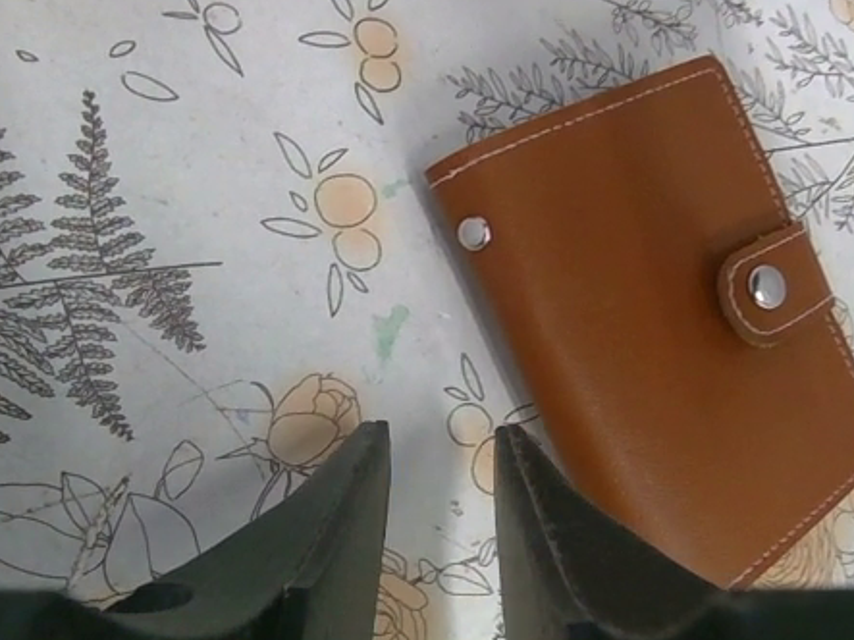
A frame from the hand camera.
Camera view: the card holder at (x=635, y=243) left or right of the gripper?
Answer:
Right
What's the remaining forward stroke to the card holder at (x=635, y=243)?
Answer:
About 4.4cm
